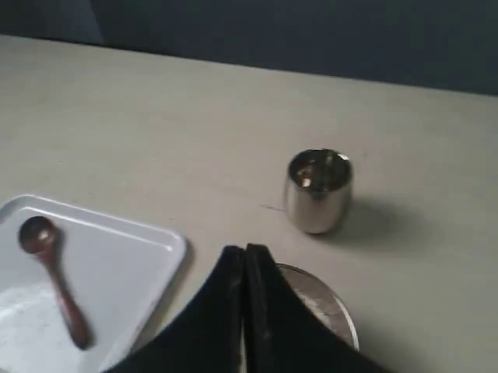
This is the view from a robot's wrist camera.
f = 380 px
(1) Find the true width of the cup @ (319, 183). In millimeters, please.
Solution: Close to 68 millimeters.
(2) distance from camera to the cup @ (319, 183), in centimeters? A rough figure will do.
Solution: It's roughly 41 centimeters from the lens.
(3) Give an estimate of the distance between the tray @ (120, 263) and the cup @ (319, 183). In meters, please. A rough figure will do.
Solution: My estimate is 0.23 meters.
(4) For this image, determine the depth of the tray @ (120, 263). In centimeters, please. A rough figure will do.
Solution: Roughly 42 centimeters.
